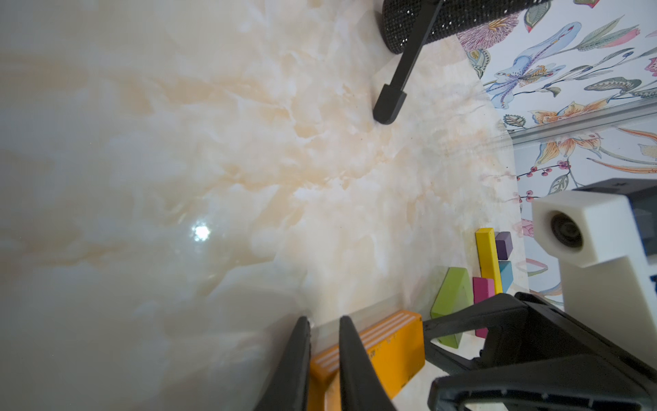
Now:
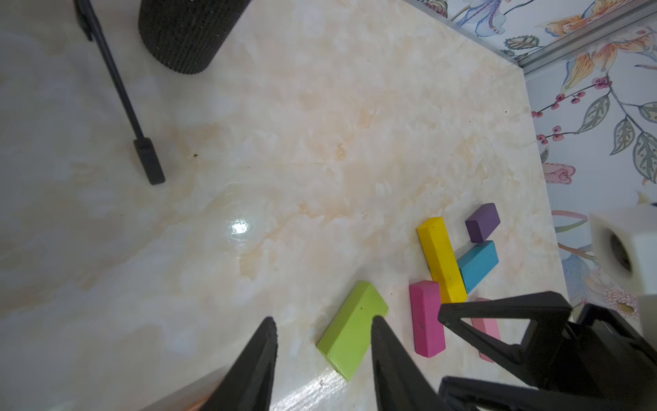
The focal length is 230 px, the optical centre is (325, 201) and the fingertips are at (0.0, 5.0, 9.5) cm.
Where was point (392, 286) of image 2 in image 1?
[466, 274]
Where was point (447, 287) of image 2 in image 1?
[496, 284]
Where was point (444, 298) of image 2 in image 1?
[495, 291]
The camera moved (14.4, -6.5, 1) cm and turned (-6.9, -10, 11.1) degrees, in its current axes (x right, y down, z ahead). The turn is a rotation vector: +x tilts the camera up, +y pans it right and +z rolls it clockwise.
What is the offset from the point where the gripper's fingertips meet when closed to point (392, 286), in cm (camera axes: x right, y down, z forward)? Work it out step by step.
Same point in image 1: (466, 274)
Lens distortion: small
Without the rotation = (466, 274) rotated by (6.9, 10, -11.1) degrees = (534, 217)
Shift in x = 534 - 392 = 142 px
Pixels from centre = 534 - 325 = 209 px
Depth = (focal length * move right - pixels from centre * move ahead) / shift = (230 * 14.4 - 209 * 1) / 142 = (3312 - 209) / 142 = 3103 / 142 = 21.9 cm
Right of the camera: about 6.3 cm
Down from the camera: about 7.6 cm
From the fingertips = (right, down, depth) - fingertips = (6.3, 7.6, 21.9) - (0.0, 5.0, 9.5) = (6.3, 2.6, 12.4) cm
Would closing now pinch that exact spot? no
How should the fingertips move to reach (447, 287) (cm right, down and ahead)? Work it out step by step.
Same point in image 1: (496, 284)
Lens distortion: small
Without the rotation = (496, 284) rotated by (6.9, 10, -11.1) degrees = (574, 222)
Shift in x = 574 - 447 = 127 px
Pixels from centre = 574 - 325 = 249 px
Depth = (focal length * move right - pixels from centre * move ahead) / shift = (230 * 14.4 - 249 * 1) / 127 = (3312 - 249) / 127 = 3063 / 127 = 24.1 cm
Right of the camera: about 12.7 cm
Down from the camera: about 8.5 cm
From the fingertips = (right, down, depth) - fingertips = (12.7, 8.5, 24.1) - (0.0, 5.0, 9.5) = (12.7, 3.5, 14.6) cm
Would closing now pinch that exact spot? no
